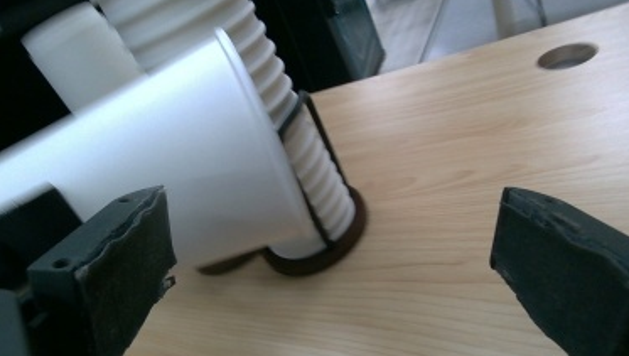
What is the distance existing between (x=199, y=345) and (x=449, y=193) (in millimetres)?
244

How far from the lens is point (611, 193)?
0.247 metres

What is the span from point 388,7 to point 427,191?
3271 mm

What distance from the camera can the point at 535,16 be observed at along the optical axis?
1.578m

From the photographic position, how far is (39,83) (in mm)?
986

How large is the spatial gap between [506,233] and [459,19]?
2.579 m

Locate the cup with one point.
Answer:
[172,164]

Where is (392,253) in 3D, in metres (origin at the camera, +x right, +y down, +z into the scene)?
(0.060, 0.059, 0.287)

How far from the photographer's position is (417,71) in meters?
0.512

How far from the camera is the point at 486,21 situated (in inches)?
83.60

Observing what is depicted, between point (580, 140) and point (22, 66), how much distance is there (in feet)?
4.013

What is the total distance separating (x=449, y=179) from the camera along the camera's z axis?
32.2 centimetres

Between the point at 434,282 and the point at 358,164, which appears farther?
the point at 358,164

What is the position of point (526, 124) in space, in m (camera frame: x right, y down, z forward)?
(0.189, -0.048, 0.333)

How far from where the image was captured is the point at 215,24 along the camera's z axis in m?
0.210

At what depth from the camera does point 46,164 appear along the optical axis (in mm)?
167

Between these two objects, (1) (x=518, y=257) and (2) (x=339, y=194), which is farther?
(2) (x=339, y=194)

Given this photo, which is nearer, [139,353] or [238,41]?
[238,41]
